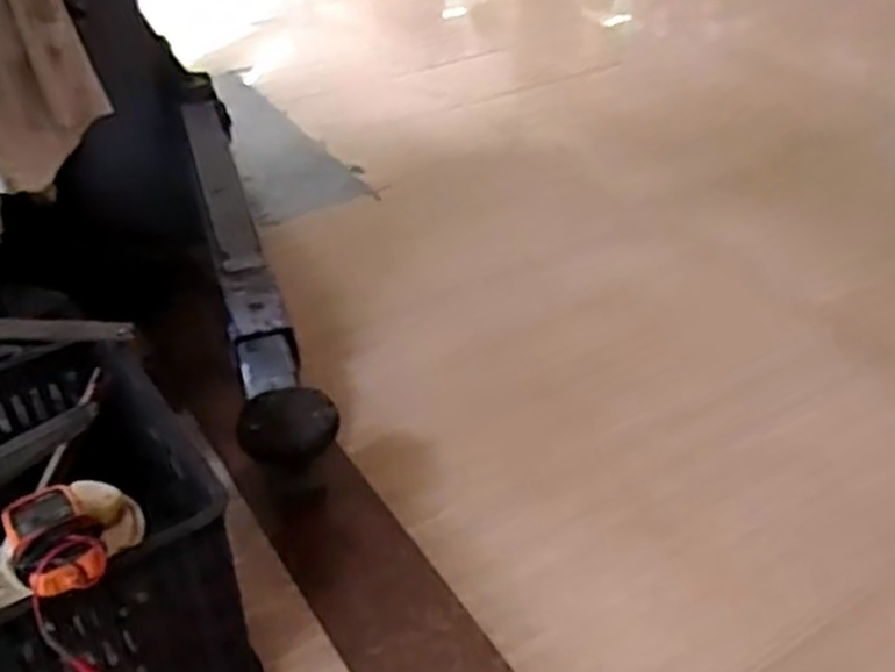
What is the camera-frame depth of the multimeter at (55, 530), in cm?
78.3
